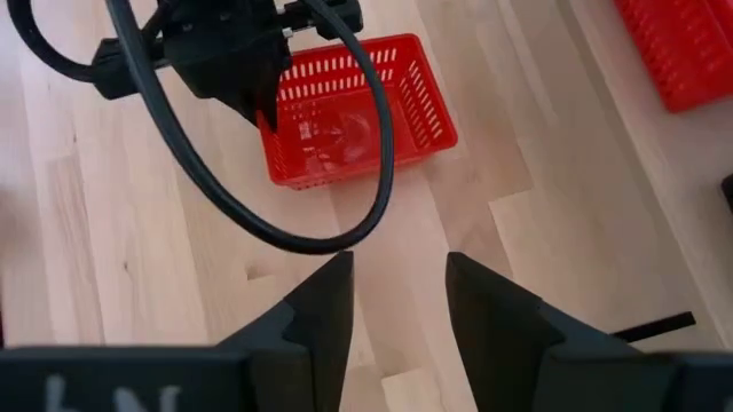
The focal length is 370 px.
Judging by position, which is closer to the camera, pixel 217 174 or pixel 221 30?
pixel 221 30

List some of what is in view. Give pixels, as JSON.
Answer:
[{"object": "black cable", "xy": [335, 243]}]

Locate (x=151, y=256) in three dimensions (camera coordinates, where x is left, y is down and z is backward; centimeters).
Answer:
(20.3, 4.7, -34.9)

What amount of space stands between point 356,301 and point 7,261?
337 mm

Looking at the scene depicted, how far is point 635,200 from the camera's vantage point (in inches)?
13.50

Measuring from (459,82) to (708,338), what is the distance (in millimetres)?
317

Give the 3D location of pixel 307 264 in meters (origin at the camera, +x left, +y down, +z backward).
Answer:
(0.054, 0.053, -0.343)

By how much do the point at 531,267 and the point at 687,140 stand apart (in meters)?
0.165

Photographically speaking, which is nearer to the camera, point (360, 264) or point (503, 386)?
point (503, 386)

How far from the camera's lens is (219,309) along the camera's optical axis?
0.339 meters

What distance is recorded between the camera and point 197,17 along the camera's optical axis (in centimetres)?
22.2

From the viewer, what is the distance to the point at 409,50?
326 millimetres

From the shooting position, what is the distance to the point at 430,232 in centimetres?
34.5

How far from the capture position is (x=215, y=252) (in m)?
0.348

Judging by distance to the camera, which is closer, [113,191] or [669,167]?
[669,167]

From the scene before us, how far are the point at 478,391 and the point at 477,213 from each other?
0.911 feet

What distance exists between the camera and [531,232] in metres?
0.342

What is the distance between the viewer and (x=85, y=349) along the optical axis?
1.36 inches
